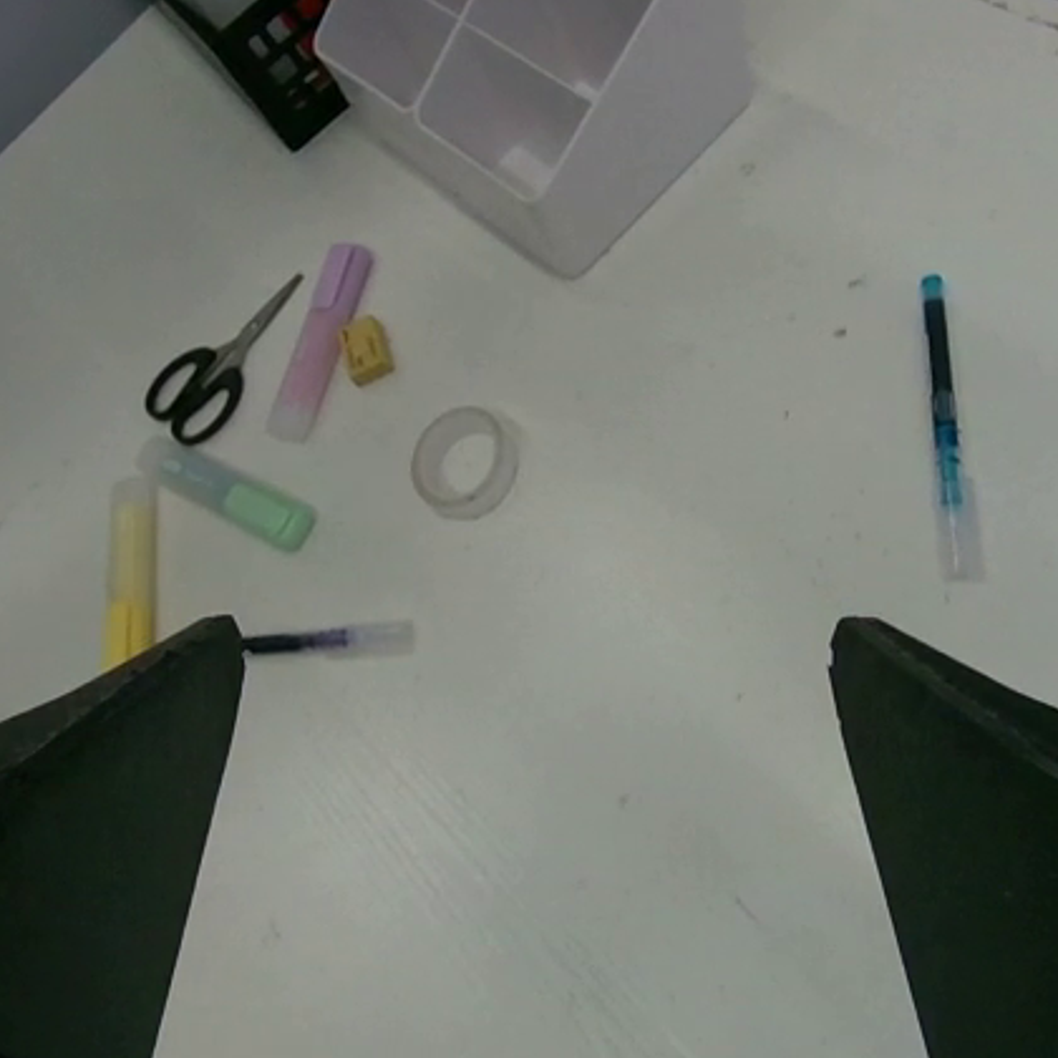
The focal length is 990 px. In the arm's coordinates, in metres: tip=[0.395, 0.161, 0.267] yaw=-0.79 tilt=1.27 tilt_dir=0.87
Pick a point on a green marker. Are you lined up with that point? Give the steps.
Green marker: at (250, 505)
Where the gripper would land, going straight down: (747, 817)
Offset right in the picture ~ -0.234 m
Offset up in the picture ~ 0.159 m
Picture right, in the arm's axes = (cos(yaw), sin(yaw)) = (cos(-0.79), sin(-0.79)) = (0.704, -0.710)
Picture up, in the arm's axes = (-sin(yaw), cos(yaw)) = (0.710, 0.704)
Move = offset right * picture right + offset up * picture up = -0.234 * (0.704, -0.710) + 0.159 * (0.710, 0.704) = (-0.052, 0.278) m
Goal = tip + move = (0.395, 0.161) + (-0.052, 0.278) = (0.343, 0.439) m
Length of the move = sqrt((-0.052)**2 + 0.278**2) = 0.283 m
Lined up (within 0.02 m)? 0.283 >= 0.02, so no
